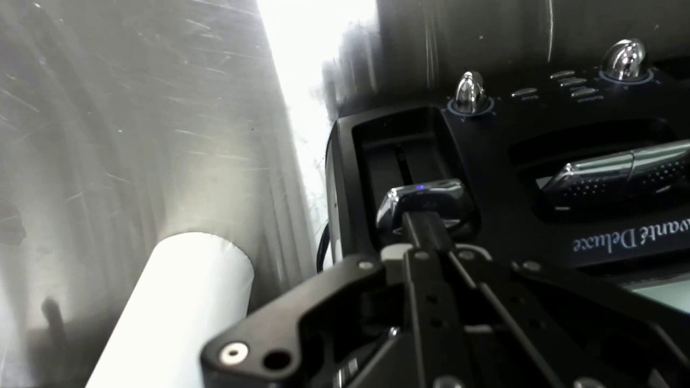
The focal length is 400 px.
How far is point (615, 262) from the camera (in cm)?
17.5
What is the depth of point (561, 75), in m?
0.242
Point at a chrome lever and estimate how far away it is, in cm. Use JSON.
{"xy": [422, 194], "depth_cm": 18.3}
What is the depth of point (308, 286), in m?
0.110
